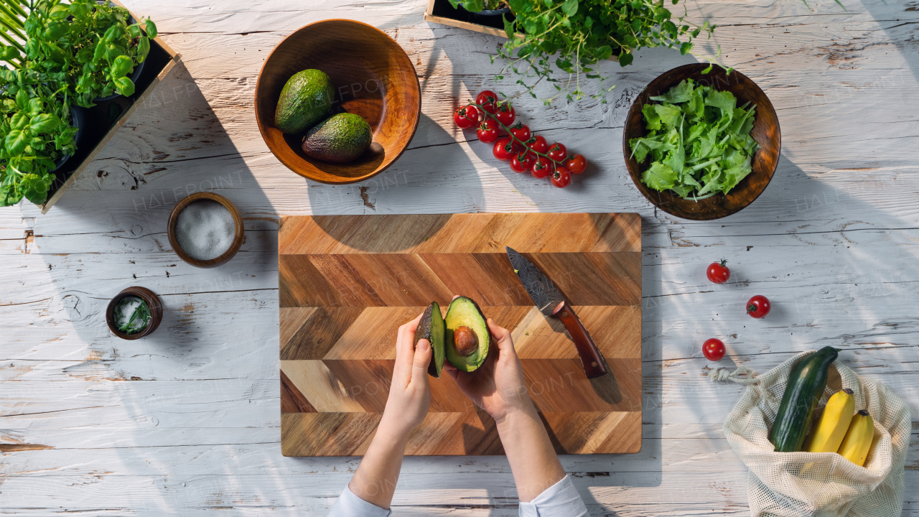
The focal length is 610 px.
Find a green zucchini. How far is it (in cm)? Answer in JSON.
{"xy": [800, 400], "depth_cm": 79.8}
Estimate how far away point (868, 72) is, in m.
0.837
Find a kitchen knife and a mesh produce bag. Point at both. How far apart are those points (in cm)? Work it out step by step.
Kitchen knife: at (558, 311), depth ≈ 81.2 cm
Mesh produce bag: at (818, 468), depth ≈ 79.4 cm
Gap across the image ≈ 39.4 cm
Depth gap = 81.2 − 79.4 = 1.8 cm
Straight-line distance = √(gap across the image² + depth gap²) = √(39.4² + 1.8²) = 39.4 cm
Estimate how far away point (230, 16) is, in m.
0.834
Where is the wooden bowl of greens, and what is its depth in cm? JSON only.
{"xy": [701, 143], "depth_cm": 76.9}
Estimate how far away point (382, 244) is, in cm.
83.7
